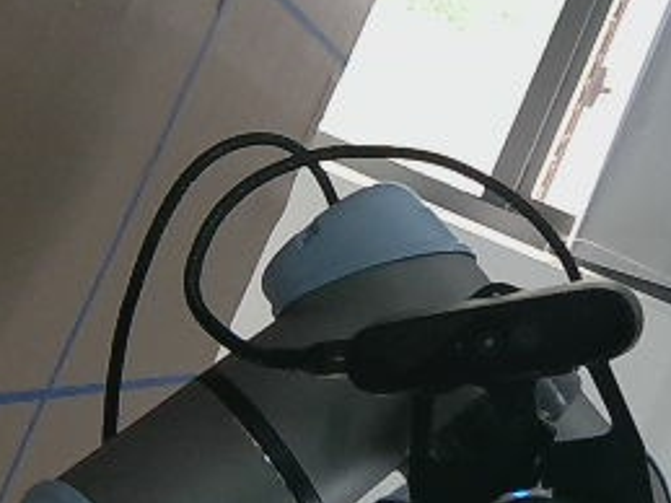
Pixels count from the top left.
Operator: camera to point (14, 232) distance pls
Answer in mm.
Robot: 868 mm
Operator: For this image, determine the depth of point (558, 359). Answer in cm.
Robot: 33.8 cm
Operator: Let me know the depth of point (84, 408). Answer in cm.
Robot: 111.5 cm
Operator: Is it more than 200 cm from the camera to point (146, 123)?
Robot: no
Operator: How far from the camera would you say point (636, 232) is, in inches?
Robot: 100.1 in
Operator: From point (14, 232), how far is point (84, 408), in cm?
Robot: 29.1 cm
